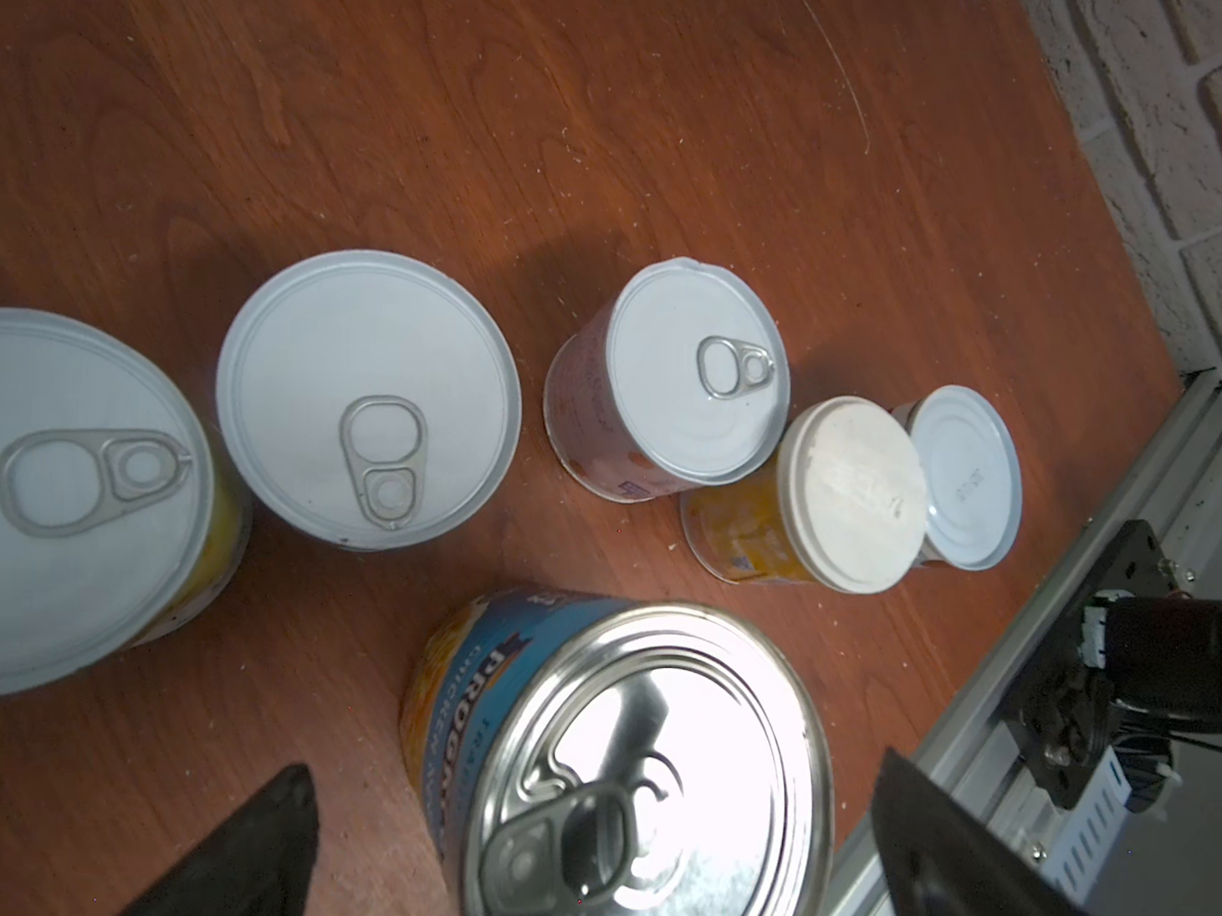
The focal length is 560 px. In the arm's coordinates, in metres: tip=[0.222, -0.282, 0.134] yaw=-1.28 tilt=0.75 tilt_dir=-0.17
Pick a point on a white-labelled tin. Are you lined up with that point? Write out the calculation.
White-labelled tin: pixel (365, 404)
Spot straight below the gripper: (558, 765)
Gap right in the picture ≈ -0.038 m
Gap up in the picture ≈ 0.075 m
Picture right, in the arm's axes = (cos(yaw), sin(yaw)) = (cos(-1.28), sin(-1.28)) = (0.287, -0.958)
Picture up, in the arm's axes = (-sin(yaw), cos(yaw)) = (0.958, 0.287)
Move = gap right · picture right + gap up · picture up = -0.038 · (0.287, -0.958) + 0.075 · (0.958, 0.287) = (0.061, 0.058) m
Goal = tip + move = (0.222, -0.282) + (0.061, 0.058) = (0.283, -0.224) m
Distance to move = √(0.061² + 0.058²) = 0.084 m
Lined up (within 0.02 m)? 0.084 ≥ 0.02, so no
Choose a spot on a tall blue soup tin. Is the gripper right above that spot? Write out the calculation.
Tall blue soup tin: pixel (635, 770)
Spot straight below the gripper: (558, 765)
Gap right in the picture ≈ 0.018 m
Gap up in the picture ≈ -0.003 m
Picture right, in the arm's axes = (cos(yaw), sin(yaw)) = (cos(-1.28), sin(-1.28)) = (0.287, -0.958)
Picture up, in the arm's axes = (-sin(yaw), cos(yaw)) = (0.958, 0.287)
Move = gap right · picture right + gap up · picture up = 0.018 · (0.287, -0.958) + (-0.003) · (0.958, 0.287) = (0.002, -0.018) m
Goal = tip + move = (0.222, -0.282) + (0.002, -0.018) = (0.224, -0.300) m
Distance to move = √(0.002² + (-0.018)²) = 0.018 m
Lined up (within 0.02 m)? 0.018 < 0.02, so yes
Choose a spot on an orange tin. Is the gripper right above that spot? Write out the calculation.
Orange tin: pixel (809, 500)
Spot straight below the gripper: (558, 765)
Gap right in the picture ≈ 0.099 m
Gap up in the picture ≈ 0.057 m
Picture right, in the arm's axes = (cos(yaw), sin(yaw)) = (cos(-1.28), sin(-1.28)) = (0.287, -0.958)
Picture up, in the arm's axes = (-sin(yaw), cos(yaw)) = (0.958, 0.287)
Move = gap right · picture right + gap up · picture up = 0.099 · (0.287, -0.958) + 0.057 · (0.958, 0.287) = (0.083, -0.078) m
Goal = tip + move = (0.222, -0.282) + (0.083, -0.078) = (0.305, -0.360) m
Distance to move = √(0.083² + (-0.078)²) = 0.114 m
Lined up (within 0.02 m)? 0.114 ≥ 0.02, so no
